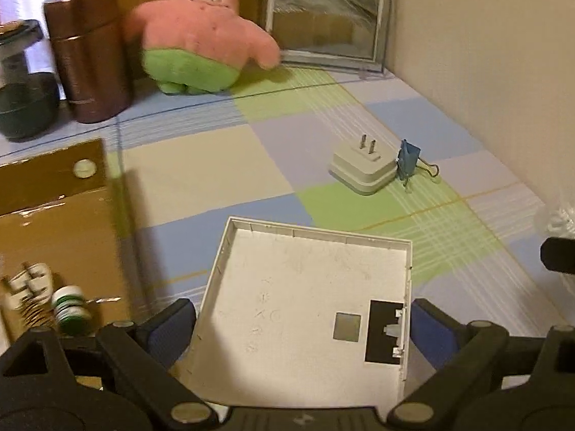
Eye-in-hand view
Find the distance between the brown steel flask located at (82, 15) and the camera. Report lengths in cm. 38.2 centimeters
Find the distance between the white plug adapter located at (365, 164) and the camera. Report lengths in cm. 39.6 centimeters
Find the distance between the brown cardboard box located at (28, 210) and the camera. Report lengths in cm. 34.8 centimeters
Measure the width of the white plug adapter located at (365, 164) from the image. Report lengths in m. 0.067 meters
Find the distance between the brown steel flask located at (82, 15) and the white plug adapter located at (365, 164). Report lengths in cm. 40.4 centimeters
